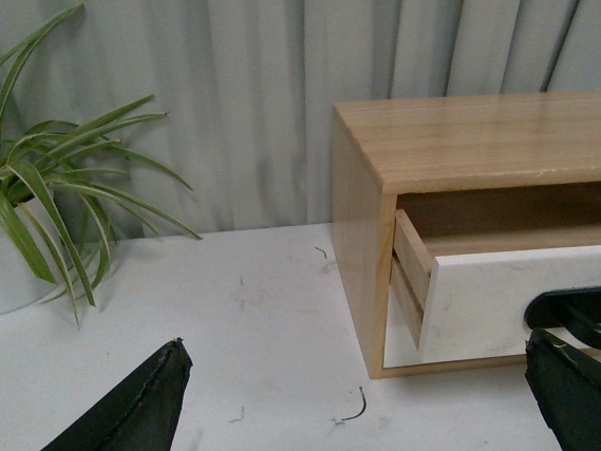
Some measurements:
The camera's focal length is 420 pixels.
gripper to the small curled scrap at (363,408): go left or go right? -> right
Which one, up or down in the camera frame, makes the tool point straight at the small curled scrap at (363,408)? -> down
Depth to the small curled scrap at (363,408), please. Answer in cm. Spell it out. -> thirty-eight centimetres
